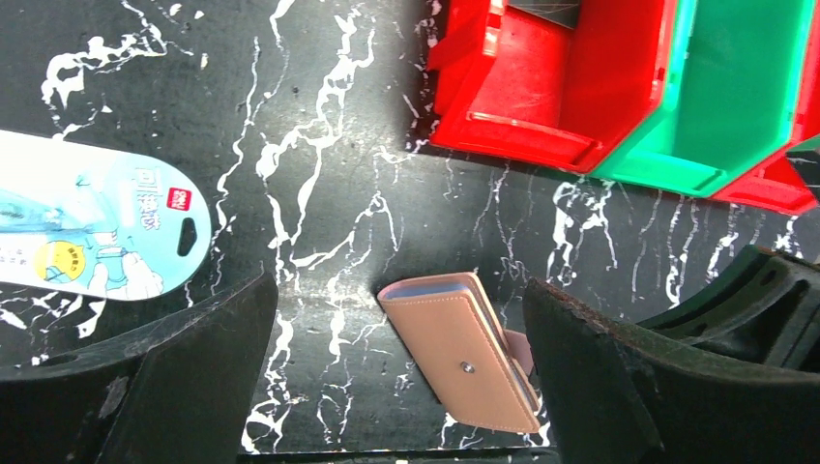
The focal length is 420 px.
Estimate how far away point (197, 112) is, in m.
0.232
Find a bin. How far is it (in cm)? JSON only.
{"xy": [547, 91], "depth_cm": 30.4}
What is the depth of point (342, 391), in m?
0.280
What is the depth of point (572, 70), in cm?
30.1
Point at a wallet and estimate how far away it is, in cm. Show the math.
Location: (471, 355)
Endpoints: (425, 276), (521, 432)
Size in pixels = √((521 - 425)² + (432 - 276)²) = 183 px
True size ≈ 11.3 cm
Distance = focal length × true size / size in pixels = 420 × 11.3 / 183 = 25.9 cm
